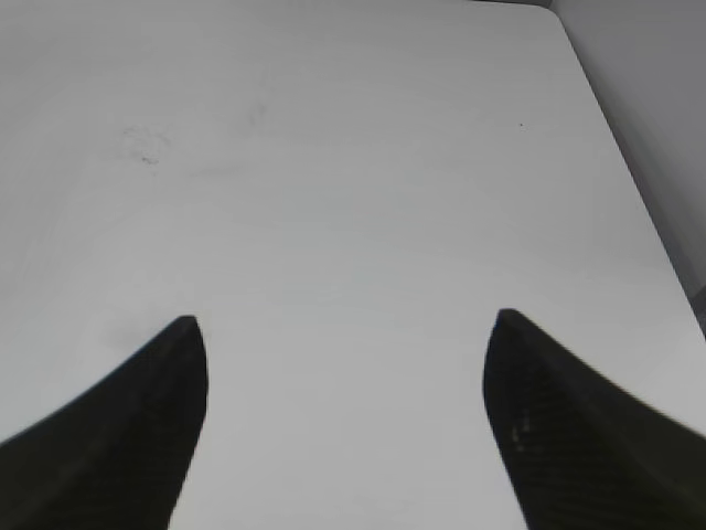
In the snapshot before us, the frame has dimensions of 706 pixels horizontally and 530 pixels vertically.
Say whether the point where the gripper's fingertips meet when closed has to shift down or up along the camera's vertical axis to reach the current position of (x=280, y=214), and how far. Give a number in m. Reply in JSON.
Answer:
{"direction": "up", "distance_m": 0.048}

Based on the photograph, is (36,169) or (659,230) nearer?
(36,169)

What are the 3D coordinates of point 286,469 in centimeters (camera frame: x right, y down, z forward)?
(-3.8, 12.3, 29.9)

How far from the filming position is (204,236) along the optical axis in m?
0.39

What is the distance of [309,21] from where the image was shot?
1.840 ft

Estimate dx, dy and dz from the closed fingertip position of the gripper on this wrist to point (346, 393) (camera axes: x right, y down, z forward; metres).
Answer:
(-0.004, 0.064, 0.206)

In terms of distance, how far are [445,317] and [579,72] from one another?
1.071ft

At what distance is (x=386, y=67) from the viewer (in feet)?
1.72

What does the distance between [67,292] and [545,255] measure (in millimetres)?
331

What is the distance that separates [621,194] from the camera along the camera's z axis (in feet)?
1.46

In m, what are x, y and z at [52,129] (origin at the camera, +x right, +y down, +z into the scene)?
(-0.244, -0.093, 0.440)

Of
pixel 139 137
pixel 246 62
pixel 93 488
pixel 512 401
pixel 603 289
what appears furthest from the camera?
pixel 246 62

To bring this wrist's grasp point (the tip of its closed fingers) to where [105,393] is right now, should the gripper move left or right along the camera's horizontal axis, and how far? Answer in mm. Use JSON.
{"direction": "left", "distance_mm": 38}

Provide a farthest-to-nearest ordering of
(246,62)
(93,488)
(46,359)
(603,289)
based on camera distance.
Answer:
(246,62)
(603,289)
(46,359)
(93,488)

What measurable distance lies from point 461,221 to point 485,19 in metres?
0.29

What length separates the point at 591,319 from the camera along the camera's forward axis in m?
0.37

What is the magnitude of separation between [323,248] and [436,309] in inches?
3.57

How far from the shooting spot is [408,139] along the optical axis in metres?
0.47

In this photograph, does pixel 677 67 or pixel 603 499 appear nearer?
pixel 603 499

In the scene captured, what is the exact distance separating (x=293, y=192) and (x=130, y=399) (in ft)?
1.12

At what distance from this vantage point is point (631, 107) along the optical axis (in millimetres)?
519

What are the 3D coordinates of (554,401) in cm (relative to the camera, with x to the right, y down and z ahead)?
(3.2, 2.6, 8.9)

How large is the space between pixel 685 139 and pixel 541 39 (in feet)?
0.63

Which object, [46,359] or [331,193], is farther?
[331,193]

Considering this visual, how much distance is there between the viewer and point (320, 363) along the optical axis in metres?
0.34

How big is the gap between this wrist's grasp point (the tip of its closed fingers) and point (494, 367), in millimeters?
31

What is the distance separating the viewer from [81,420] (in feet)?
0.26
